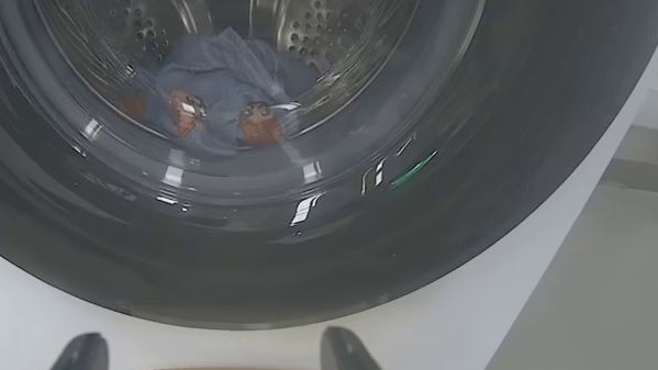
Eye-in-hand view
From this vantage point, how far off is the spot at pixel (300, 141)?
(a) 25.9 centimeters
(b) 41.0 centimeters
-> b
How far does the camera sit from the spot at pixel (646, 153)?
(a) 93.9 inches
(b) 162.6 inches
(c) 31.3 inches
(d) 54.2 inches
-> d
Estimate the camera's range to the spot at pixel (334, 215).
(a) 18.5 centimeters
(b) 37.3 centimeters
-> b
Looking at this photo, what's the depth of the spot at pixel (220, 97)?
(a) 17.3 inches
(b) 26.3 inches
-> a
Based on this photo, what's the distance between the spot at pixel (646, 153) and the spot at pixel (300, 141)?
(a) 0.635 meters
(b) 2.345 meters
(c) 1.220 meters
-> c
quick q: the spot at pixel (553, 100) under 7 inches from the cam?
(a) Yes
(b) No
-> b
